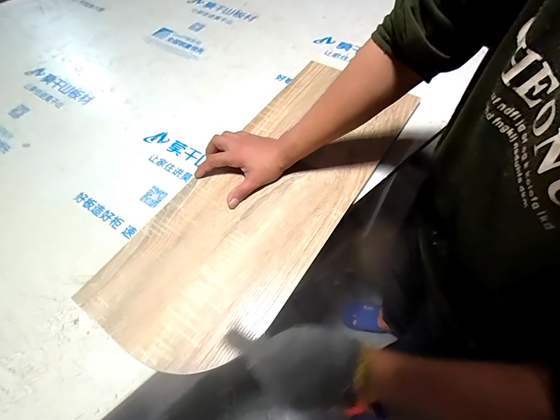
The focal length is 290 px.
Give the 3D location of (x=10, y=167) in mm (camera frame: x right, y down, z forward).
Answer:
(-486, -77, 530)

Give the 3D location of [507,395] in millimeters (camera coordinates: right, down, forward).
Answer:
(185, 151, 239)

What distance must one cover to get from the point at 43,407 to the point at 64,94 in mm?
586

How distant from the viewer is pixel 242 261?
0.399 m

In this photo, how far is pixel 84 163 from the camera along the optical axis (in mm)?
521

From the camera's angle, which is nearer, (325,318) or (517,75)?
(517,75)

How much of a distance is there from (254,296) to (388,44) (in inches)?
12.77

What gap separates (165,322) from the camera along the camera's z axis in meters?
0.362

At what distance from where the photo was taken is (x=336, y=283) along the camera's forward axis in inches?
47.14

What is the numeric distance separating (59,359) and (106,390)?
7.7cm

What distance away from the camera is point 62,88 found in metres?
0.638

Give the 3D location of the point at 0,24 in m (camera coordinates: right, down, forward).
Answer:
(-0.721, -0.477, 0.758)

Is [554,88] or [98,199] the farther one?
[98,199]

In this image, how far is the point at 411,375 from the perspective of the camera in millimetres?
281

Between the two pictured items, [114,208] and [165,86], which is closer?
[114,208]

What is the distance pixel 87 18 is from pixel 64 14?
0.067 meters

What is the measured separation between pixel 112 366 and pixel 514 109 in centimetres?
47.8

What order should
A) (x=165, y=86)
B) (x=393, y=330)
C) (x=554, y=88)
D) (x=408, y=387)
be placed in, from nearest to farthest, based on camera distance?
(x=554, y=88) < (x=408, y=387) < (x=165, y=86) < (x=393, y=330)

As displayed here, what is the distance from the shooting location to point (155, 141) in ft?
1.770

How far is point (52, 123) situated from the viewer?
22.76 inches

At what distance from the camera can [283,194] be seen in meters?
0.448

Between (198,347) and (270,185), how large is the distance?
242 mm

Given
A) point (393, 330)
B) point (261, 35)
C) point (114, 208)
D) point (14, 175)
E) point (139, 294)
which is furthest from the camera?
point (393, 330)
